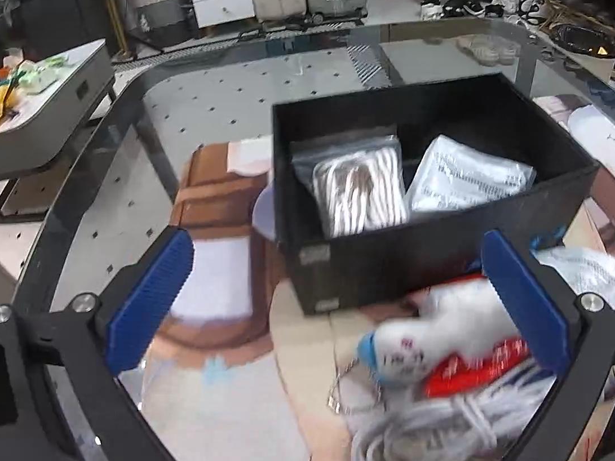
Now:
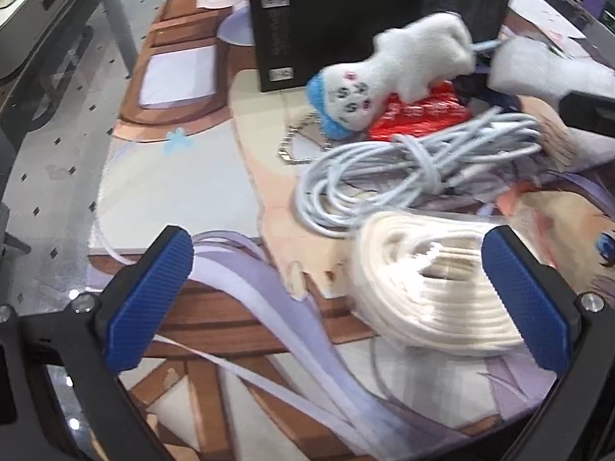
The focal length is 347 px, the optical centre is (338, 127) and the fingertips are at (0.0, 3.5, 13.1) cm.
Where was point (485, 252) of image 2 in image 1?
out of view
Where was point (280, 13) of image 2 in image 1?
[321, 264]
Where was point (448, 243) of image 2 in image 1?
out of view
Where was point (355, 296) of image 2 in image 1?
out of view
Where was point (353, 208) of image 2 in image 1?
out of view
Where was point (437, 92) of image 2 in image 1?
[501, 344]
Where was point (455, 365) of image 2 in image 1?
out of view
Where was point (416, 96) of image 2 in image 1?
[479, 355]
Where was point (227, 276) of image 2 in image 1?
out of view
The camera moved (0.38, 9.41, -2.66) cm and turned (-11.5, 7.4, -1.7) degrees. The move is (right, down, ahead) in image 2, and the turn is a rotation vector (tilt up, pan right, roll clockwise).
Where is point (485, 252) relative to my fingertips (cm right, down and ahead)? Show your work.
Match in image 1: out of view, so can't triangulate
Depth by eye ~ 10.4 cm
Right of the camera ~ 5.0 cm
Down from the camera ~ 4.2 cm
From the fingertips = (right, down, depth) - fingertips = (5.0, 4.2, 10.4) - (0.0, 3.5, 13.1) = (5.0, 0.7, -2.7) cm
Between the fingers? maybe
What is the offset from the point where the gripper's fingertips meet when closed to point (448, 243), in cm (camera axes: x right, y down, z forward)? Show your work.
Match in image 1: out of view, so can't triangulate
Depth by eye ~ 12.6 cm
Right of the camera ~ 4.3 cm
Down from the camera ~ 4.5 cm
From the fingertips = (right, down, depth) - fingertips = (4.3, 4.5, 12.6) - (0.0, 3.5, 13.1) = (4.3, 1.0, -0.5) cm
Between the fingers? maybe
